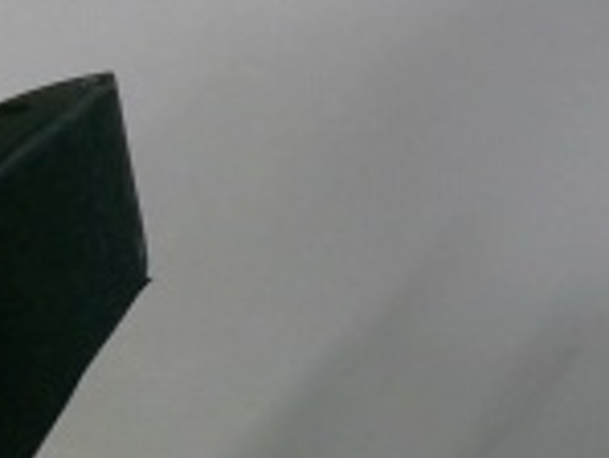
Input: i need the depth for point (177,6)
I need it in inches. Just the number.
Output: 6.9
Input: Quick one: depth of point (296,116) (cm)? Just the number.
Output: 15.9
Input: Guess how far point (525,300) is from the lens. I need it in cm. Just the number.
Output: 13.6
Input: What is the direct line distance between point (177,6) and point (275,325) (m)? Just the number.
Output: 0.069
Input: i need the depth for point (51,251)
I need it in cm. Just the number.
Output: 8.3
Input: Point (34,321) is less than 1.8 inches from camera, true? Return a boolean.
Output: false
